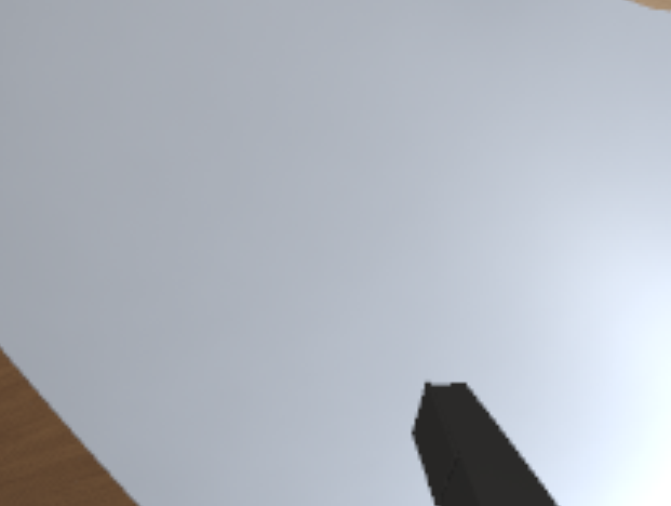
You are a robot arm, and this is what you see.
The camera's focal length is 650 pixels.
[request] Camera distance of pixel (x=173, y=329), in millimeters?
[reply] Around 265 millimeters
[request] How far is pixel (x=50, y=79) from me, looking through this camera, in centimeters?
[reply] Around 20.3 centimeters
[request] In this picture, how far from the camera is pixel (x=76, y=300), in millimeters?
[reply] Around 249 millimeters
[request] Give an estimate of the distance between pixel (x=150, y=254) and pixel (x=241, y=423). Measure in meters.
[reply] Around 0.102 meters
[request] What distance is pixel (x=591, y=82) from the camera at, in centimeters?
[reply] Around 24.2 centimeters
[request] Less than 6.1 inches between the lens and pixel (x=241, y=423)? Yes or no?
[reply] No
